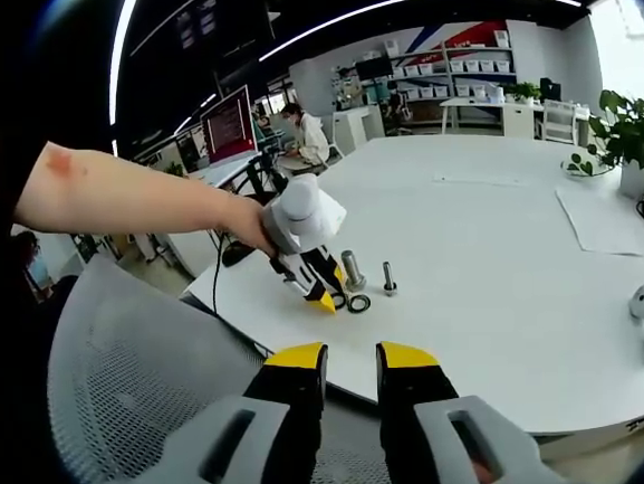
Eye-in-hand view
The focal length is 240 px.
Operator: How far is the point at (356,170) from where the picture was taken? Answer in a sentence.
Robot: The range from the camera to the point at (356,170) is 0.85 m.
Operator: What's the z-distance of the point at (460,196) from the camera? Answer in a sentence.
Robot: Seen from the camera, the point at (460,196) lies at a depth of 0.50 m.
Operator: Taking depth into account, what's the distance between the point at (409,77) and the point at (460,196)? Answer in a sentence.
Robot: The vector from the point at (409,77) to the point at (460,196) has a length of 5.00 m.
